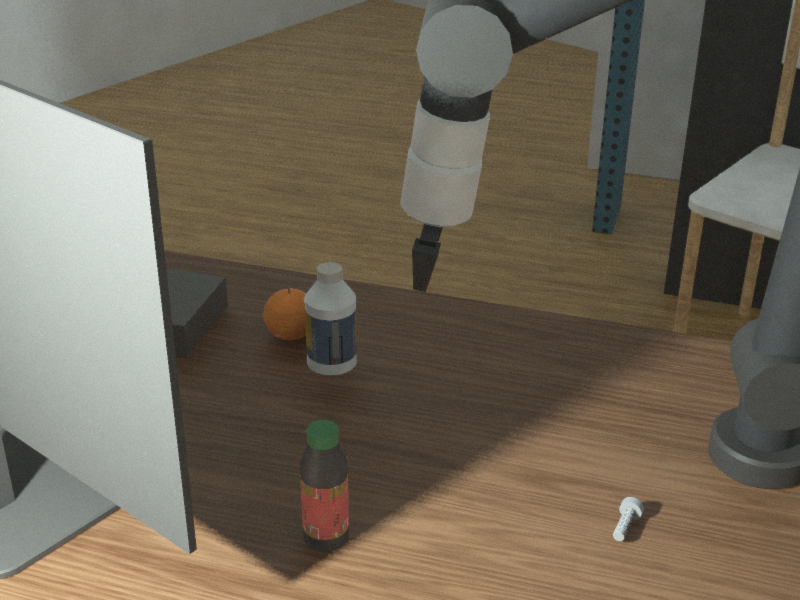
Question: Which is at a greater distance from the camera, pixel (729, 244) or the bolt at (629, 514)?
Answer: pixel (729, 244)

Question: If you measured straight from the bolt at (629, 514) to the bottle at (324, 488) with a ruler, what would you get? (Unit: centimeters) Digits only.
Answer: 31

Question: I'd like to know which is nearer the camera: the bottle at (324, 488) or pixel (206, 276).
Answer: bottle at (324, 488)

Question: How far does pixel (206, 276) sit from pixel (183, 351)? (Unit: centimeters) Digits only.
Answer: 13

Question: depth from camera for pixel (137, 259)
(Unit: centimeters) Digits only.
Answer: 86

